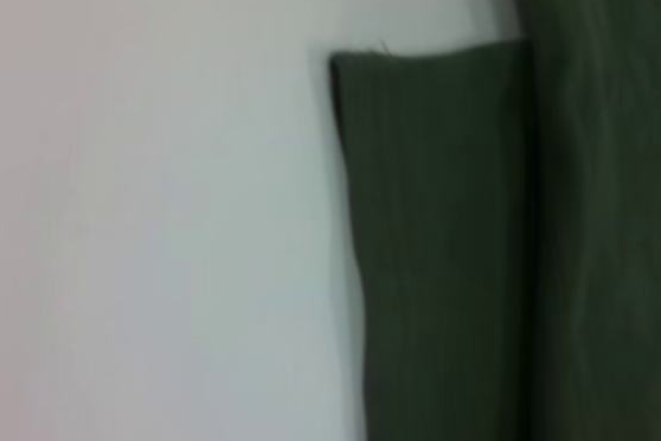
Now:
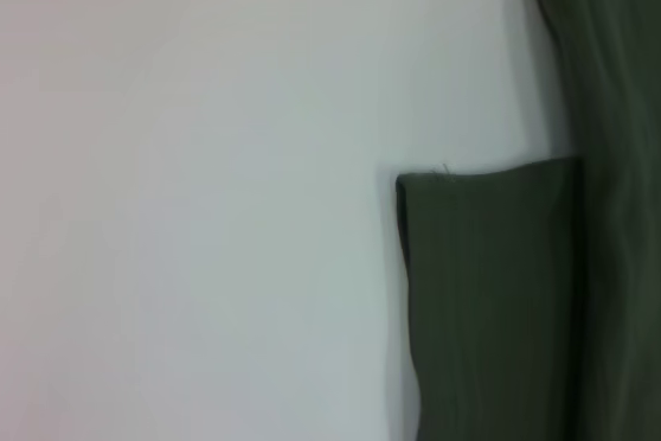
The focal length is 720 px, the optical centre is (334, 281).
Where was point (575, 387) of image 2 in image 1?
[529, 286]
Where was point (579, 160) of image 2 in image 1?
[528, 45]
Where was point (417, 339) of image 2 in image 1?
[359, 237]
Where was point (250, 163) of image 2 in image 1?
[158, 35]
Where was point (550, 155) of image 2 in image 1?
[497, 39]
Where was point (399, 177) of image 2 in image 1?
[333, 56]
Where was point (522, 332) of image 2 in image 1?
[473, 229]
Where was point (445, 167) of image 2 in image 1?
[384, 47]
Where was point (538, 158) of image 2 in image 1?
[484, 41]
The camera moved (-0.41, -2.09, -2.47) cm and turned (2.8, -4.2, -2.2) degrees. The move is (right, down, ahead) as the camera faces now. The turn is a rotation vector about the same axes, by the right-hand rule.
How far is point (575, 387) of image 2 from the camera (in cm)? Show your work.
In image 1: (529, 286)
Lens distortion: small
Corrected for the turn = (529, 286) rotated by (-2.8, 4.2, 2.2) degrees = (586, 330)
Shift in y = 330 - 387 = -57 px
Pixels from centre = 330 - 281 = 49 px
Depth = (focal length · move down - pixels from centre · move ahead) / shift = (720 · (-2.09) - 49 · (-2.47)) / (-57) = (-1504.8 - (-121.03)) / (-57) = -1383.77 / (-57) = 24.3 cm
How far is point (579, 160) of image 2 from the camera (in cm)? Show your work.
In image 1: (528, 45)
Lens distortion: small
Corrected for the turn = (528, 45) rotated by (-2.8, 4.2, 2.2) degrees = (591, 87)
Shift in y = 87 - 160 = -73 px
Pixels from centre = 87 - 281 = -194 px
Depth = (focal length · move down - pixels from centre · move ahead) / shift = (720 · (-2.09) - (-194) · (-2.47)) / (-73) = (-1504.8 - 479.18) / (-73) = -1983.98 / (-73) = 27.2 cm
